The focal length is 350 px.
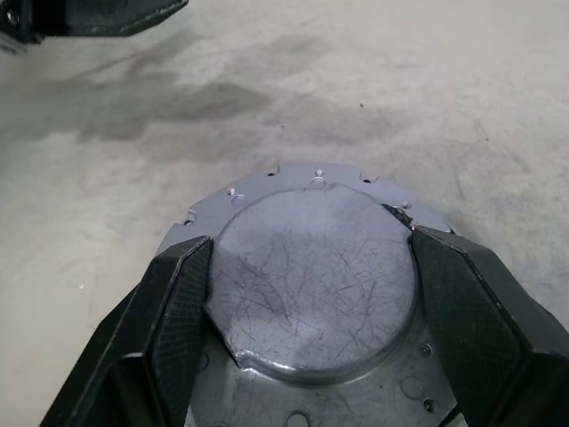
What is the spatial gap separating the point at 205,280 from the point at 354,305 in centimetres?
3.9

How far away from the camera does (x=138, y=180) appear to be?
0.557ft

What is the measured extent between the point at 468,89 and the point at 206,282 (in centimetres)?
16.2

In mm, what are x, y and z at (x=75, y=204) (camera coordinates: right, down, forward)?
(-97, -4, 165)

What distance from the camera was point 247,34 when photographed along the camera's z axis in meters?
0.24

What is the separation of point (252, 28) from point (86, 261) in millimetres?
195

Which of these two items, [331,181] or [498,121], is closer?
[331,181]

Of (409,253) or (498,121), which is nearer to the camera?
(409,253)

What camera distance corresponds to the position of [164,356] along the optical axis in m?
0.06

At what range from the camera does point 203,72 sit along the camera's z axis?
0.22 m

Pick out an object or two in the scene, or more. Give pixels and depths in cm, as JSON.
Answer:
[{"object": "lid", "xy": [312, 297], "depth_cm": 9.0}]

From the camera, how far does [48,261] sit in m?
0.14

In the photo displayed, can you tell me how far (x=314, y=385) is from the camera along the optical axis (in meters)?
0.08

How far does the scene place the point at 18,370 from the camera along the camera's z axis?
117mm

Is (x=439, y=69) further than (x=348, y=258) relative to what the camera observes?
Yes

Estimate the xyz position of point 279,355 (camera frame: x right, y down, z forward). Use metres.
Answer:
(0.000, 0.033, 0.080)

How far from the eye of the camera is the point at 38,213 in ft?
0.54

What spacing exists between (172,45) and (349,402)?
0.26m
